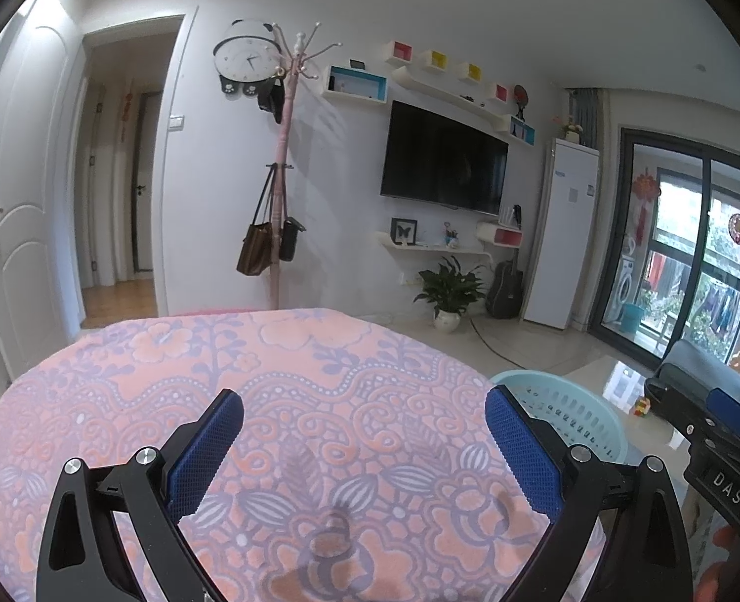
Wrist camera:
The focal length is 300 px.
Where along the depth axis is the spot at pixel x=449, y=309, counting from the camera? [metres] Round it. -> 2.00 m or so.
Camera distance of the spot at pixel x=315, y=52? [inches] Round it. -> 49 in from the camera.
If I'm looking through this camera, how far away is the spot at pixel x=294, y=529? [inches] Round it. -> The camera is 5 in from the spot at pixel x=294, y=529.
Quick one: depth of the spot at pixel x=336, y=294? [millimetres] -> I'd estimate 1914 mm.
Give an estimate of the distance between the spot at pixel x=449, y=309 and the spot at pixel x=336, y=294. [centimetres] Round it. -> Best guess: 76 cm.
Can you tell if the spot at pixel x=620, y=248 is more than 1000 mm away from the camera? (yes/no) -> Yes.
